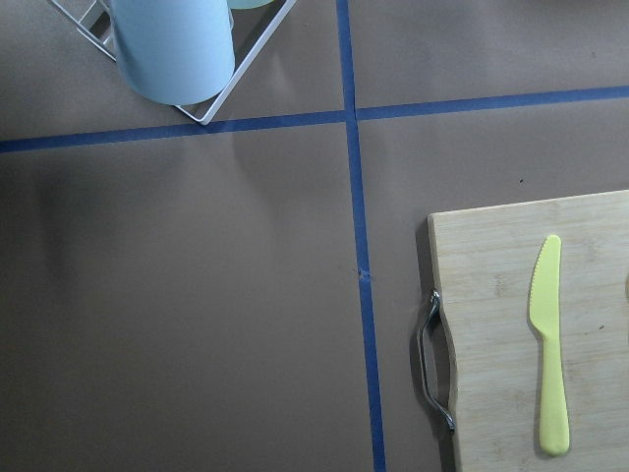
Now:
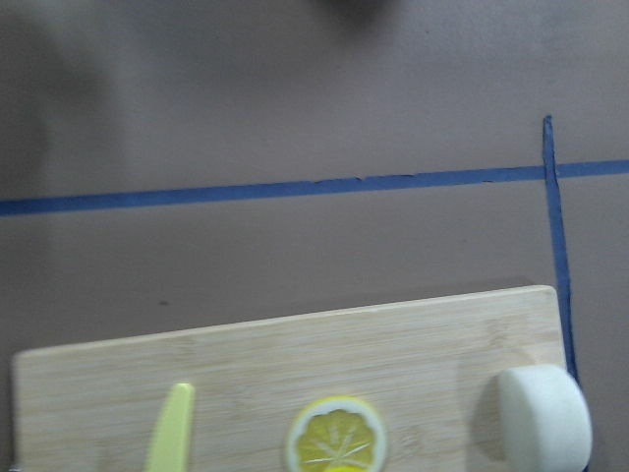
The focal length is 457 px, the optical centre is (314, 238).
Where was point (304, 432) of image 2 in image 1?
out of view
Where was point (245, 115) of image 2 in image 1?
[579, 34]
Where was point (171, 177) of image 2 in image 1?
[525, 85]
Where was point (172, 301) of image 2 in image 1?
[530, 179]
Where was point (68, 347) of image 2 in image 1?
[467, 209]
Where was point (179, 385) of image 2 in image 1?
[551, 236]
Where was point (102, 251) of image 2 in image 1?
[477, 142]
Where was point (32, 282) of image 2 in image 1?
[429, 166]
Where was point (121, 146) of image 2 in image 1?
[486, 62]
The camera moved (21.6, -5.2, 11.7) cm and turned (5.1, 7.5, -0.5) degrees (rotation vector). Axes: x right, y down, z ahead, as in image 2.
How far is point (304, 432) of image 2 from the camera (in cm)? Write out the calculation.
Match in image 1: out of view, so can't triangulate
Depth by eye ~ 27.0 cm
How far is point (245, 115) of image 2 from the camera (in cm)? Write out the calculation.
Match in image 1: (579, 34)
Lens distortion: small
Corrected for the turn = (579, 34) rotated by (-5.1, -7.5, 0.5) degrees = (499, 94)
Shift in x = 499 - 245 = 254 px
Pixels from centre = 499 - 314 = 185 px
Depth = (focal length * move right - pixels from centre * move ahead) / shift = (457 * 21.6 - 185 * 11.7) / 254 = (9871.2 - 2164.5) / 254 = 7706.7 / 254 = 30.3 cm
